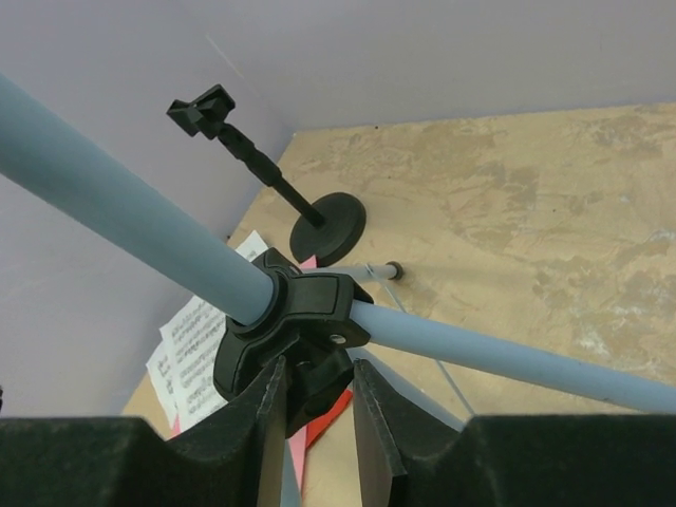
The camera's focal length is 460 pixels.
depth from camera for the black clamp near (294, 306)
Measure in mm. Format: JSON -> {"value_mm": 150}
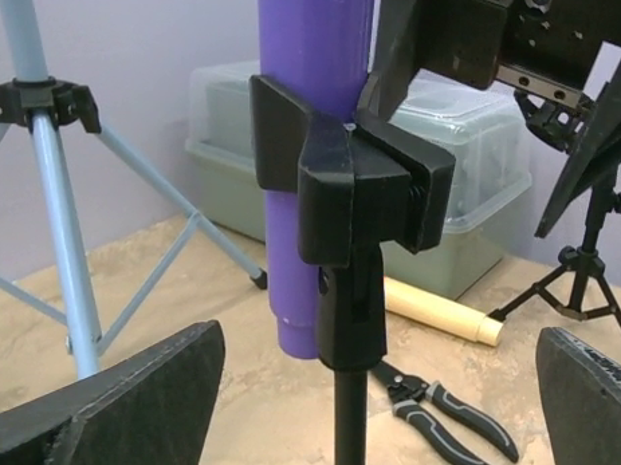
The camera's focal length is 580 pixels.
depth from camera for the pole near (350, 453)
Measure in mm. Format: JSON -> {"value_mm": 203}
